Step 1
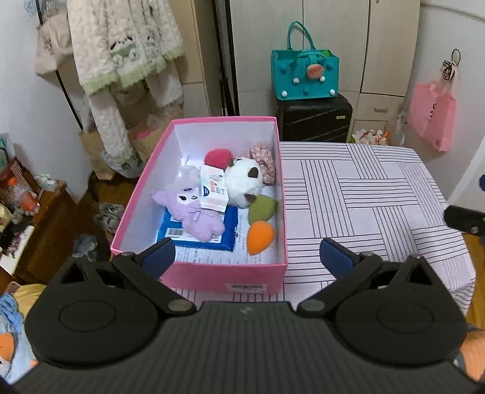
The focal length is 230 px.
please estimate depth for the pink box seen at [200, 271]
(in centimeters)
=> 23.1 cm
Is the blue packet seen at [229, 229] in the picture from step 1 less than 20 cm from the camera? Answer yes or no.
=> No
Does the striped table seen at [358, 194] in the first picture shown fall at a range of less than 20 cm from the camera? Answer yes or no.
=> No
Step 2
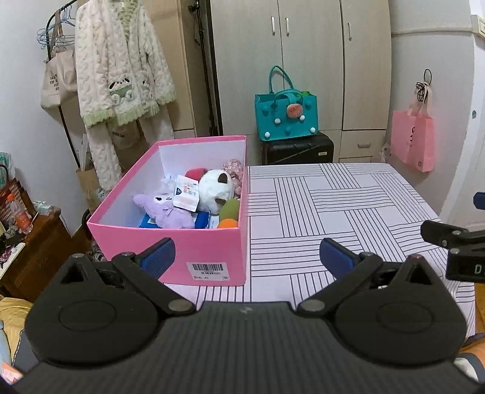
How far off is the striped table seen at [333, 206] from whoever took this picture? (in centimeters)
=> 42.0 cm
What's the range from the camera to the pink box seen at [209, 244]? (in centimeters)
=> 23.8 cm
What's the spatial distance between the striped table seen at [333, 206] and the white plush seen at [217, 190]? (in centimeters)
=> 22.6 cm
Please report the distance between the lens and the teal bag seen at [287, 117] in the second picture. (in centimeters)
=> 100.6 cm
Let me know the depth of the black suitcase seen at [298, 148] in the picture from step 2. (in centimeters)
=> 103.9 cm
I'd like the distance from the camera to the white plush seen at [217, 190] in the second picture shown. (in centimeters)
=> 38.8 cm
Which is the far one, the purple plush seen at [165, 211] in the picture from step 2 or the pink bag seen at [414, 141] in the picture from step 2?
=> The pink bag
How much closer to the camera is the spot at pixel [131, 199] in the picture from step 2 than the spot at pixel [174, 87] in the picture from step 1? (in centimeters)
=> 74.1 cm
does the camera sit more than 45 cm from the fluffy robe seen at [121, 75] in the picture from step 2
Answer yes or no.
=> Yes
